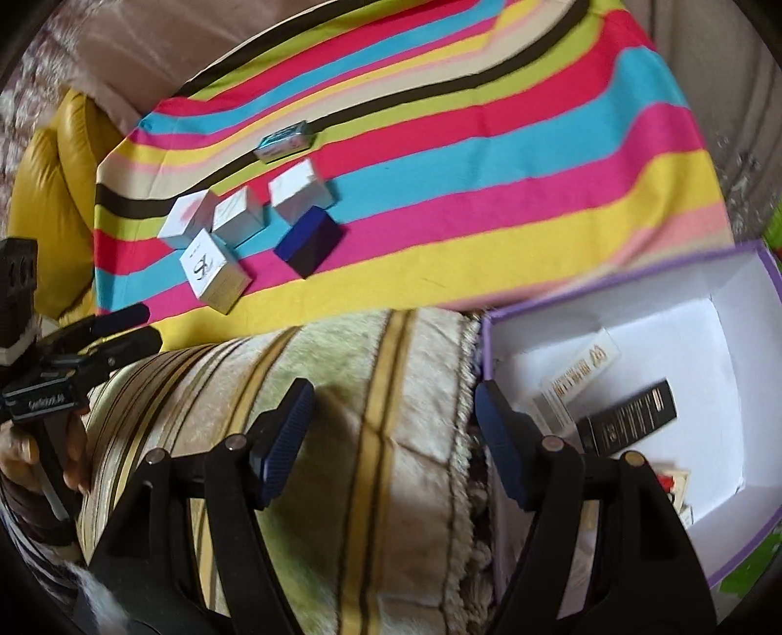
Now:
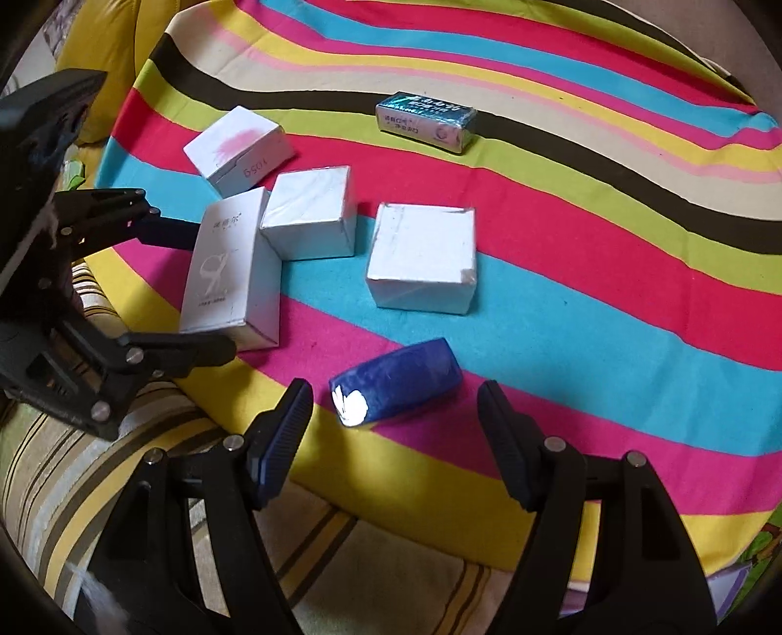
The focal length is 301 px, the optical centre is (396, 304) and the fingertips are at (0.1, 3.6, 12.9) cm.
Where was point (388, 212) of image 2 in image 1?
[270, 186]
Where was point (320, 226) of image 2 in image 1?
[240, 217]
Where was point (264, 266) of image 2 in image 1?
[224, 249]
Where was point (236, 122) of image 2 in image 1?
[183, 204]
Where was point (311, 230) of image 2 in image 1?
[237, 223]
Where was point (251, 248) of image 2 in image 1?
[213, 244]
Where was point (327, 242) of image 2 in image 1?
[249, 226]
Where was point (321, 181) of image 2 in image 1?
[235, 198]
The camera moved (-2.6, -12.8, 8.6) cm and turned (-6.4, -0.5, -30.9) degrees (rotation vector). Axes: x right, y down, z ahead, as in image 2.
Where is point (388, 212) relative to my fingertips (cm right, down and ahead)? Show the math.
In image 1: (270, 186)
Lens distortion: too large to triangulate
Depth ≈ 12.9 cm
Right of the camera ≈ -0.4 cm
Down from the camera ≈ -4.1 cm
Offset = (right, down, depth) − fingertips = (-0.4, -4.1, 12.9) − (0.1, 3.6, 12.9) = (-0.5, -7.7, 0.0) cm
Between the fingers? no
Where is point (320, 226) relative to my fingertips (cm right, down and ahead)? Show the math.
In image 1: (240, 217)
Lens distortion: too large to triangulate
Depth ≈ 13.6 cm
Right of the camera ≈ -3.6 cm
Down from the camera ≈ -3.7 cm
Offset = (right, down, depth) − fingertips = (-3.6, -3.7, 13.6) − (0.1, 3.6, 12.9) = (-3.7, -7.3, 0.7) cm
Between the fingers? no
